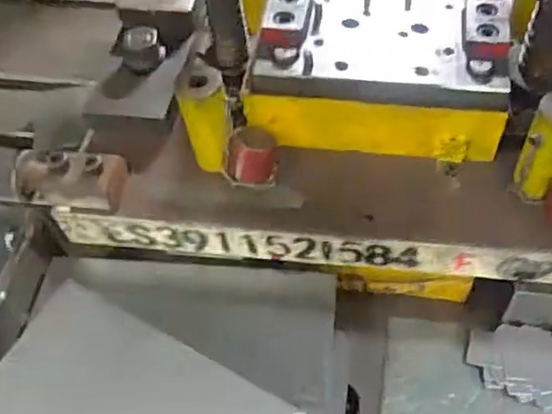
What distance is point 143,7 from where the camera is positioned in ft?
2.141

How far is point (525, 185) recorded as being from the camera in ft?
1.684

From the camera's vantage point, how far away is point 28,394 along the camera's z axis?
0.467m

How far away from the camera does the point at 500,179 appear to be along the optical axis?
535mm

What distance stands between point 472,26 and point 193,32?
0.965 ft

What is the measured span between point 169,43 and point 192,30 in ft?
0.094

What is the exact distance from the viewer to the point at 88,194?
546 mm

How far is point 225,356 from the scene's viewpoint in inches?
20.53

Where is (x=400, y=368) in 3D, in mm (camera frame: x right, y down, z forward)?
(123, 159, 574)

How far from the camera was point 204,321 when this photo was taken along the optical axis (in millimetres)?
537

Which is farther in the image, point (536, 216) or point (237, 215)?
point (237, 215)

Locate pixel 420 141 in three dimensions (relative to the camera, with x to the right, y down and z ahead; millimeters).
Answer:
(135, -61, 544)

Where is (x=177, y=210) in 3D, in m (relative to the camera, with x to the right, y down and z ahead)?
(-0.091, 0.003, 0.583)

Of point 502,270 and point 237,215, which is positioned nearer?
point 502,270

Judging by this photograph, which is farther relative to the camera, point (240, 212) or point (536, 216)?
point (240, 212)

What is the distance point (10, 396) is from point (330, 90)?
351mm

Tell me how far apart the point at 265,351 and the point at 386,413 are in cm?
13.7

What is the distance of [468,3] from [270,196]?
262mm

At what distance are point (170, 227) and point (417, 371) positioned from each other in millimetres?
273

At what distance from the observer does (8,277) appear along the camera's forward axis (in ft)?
1.774

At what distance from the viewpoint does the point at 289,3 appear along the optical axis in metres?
0.561
